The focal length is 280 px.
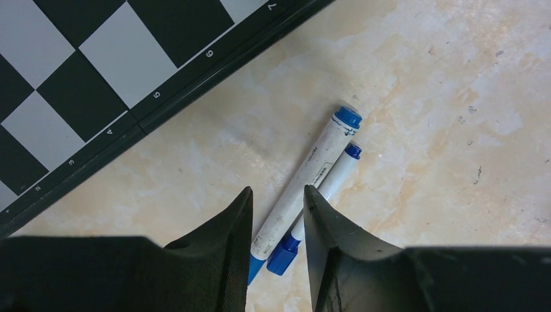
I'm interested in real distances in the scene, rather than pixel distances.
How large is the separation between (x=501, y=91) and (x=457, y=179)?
0.052 meters

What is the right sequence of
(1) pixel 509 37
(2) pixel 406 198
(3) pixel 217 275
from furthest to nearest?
(2) pixel 406 198, (1) pixel 509 37, (3) pixel 217 275

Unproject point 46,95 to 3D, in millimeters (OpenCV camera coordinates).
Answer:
(-124, -32, 147)

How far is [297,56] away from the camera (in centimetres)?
14.6

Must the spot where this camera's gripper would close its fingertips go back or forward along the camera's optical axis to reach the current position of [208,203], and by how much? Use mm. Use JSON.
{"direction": "forward", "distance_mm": 41}

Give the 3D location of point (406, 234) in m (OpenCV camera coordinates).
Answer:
(0.083, 0.052, 0.184)

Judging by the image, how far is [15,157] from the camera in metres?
0.166

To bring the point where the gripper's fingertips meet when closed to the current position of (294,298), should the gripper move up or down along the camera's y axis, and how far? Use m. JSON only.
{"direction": "down", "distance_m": 0.092}

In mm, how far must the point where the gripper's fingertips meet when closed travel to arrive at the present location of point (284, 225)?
35

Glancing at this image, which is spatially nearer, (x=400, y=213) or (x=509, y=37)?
(x=509, y=37)

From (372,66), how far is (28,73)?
0.177m

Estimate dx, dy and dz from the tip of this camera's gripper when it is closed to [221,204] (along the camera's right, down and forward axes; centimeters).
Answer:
(-4.0, 1.3, 4.0)

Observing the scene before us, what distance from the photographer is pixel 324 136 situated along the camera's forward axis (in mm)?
151

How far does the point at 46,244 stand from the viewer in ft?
0.115

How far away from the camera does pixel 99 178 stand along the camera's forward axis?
19.2 centimetres

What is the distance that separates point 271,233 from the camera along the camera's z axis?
17.7 centimetres

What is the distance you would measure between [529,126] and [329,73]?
110mm

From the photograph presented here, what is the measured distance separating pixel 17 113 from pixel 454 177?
0.250m

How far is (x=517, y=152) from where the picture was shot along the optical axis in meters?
0.154

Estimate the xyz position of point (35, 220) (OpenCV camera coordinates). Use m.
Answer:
(-0.189, 0.050, 0.215)

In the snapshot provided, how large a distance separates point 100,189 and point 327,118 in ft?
0.536

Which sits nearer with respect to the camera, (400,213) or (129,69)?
(129,69)

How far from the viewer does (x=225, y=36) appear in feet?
0.412

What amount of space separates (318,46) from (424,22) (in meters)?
0.051

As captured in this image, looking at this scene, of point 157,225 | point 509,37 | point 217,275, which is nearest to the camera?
point 217,275

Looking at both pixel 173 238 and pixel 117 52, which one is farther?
pixel 173 238

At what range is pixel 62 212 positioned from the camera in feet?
0.683
